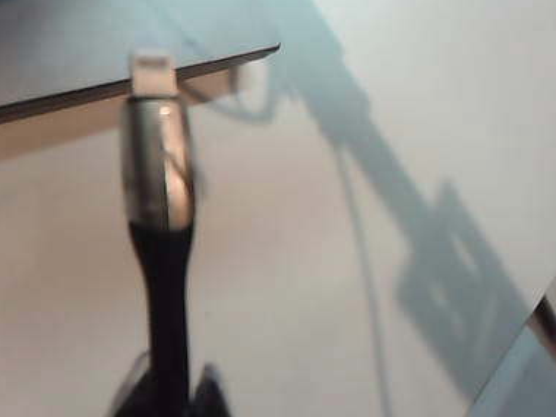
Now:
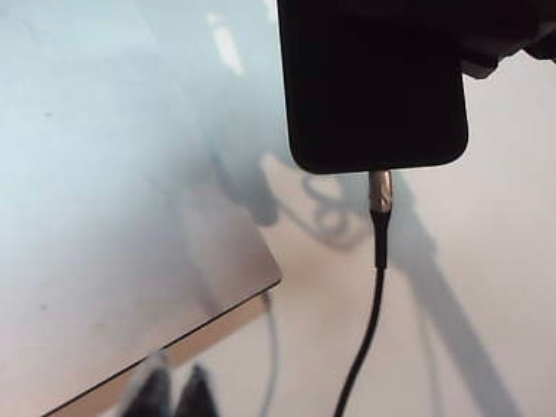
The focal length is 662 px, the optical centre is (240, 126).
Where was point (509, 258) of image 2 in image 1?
[489, 102]
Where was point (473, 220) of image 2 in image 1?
[459, 58]
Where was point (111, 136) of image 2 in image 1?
out of view
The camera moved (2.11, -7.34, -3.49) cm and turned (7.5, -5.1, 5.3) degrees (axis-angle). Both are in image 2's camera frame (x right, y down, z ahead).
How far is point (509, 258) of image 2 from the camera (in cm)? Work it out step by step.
Match in image 1: (489, 102)
Lens distortion: small
With the camera's turn undone = (489, 102) rotated by (-7.5, 5.1, -5.3) degrees = (560, 163)
Disparity in y = 163 − 258 = -95 px
Pixels from centre = 163 − 126 = 37 px
Depth = (focal length × move down − pixels from centre × move ahead) ÷ disparity = (662 × (-7.34) − 37 × (-3.49)) ÷ (-95) = (-4859.08 − (-129.13)) ÷ (-95) = -4729.95 ÷ (-95) = 49.8 cm
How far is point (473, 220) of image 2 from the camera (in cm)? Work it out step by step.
Match in image 1: (459, 58)
Lens distortion: small
With the camera's turn undone = (459, 58) rotated by (-7.5, 5.1, -5.3) degrees = (521, 121)
Disparity in y = 121 − 220 = -99 px
Pixels from centre = 121 − 126 = -5 px
Depth = (focal length × move down − pixels from centre × move ahead) ÷ disparity = (662 × (-7.34) − (-5) × (-3.49)) ÷ (-99) = (-4859.08 − 17.45) ÷ (-99) = -4876.53 ÷ (-99) = 49.3 cm
